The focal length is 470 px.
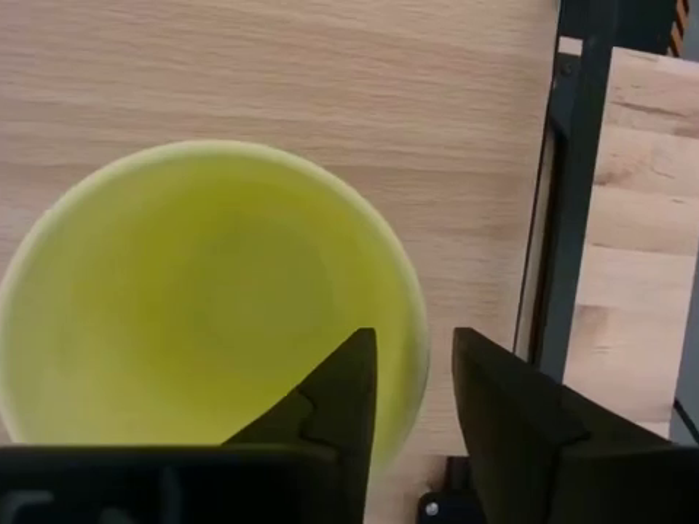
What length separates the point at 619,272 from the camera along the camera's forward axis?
37.7 centimetres

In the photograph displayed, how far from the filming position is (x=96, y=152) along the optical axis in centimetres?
17.8

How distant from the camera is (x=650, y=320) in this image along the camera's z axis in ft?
1.25

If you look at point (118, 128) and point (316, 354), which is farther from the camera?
point (118, 128)

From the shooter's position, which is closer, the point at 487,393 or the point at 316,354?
the point at 487,393

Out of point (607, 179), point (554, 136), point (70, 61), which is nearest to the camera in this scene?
point (70, 61)

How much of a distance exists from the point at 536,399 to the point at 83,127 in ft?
0.59

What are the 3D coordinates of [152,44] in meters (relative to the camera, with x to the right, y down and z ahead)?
(-0.072, -0.080, 0.177)

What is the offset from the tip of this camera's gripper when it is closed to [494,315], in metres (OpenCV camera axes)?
(0.046, 0.004, 0.092)

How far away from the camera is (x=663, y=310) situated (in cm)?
38.1

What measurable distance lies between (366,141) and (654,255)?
31.6 centimetres

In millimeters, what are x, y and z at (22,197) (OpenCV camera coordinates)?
(-118, -24, 177)

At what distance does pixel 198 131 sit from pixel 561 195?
0.474 feet

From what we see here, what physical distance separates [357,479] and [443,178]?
0.471 ft

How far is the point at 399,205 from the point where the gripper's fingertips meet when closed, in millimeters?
94

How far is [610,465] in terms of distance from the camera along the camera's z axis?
0.158 feet

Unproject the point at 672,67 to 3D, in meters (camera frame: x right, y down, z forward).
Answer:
(0.265, -0.160, 0.370)

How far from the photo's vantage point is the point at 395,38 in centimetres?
18.7

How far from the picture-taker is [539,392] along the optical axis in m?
0.07

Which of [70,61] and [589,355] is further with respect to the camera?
[589,355]

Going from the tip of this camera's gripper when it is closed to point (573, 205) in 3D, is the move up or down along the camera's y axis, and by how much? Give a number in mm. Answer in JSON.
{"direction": "up", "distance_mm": 42}

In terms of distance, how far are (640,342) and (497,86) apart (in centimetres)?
29.8

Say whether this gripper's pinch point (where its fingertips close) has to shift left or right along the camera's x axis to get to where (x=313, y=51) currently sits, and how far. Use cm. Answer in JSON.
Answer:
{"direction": "left", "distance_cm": 3.0}

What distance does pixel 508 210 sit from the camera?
197 millimetres

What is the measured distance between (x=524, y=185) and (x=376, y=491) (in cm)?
26.9

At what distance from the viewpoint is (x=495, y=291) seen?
0.20m

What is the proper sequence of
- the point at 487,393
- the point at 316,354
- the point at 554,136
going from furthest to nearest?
1. the point at 554,136
2. the point at 316,354
3. the point at 487,393
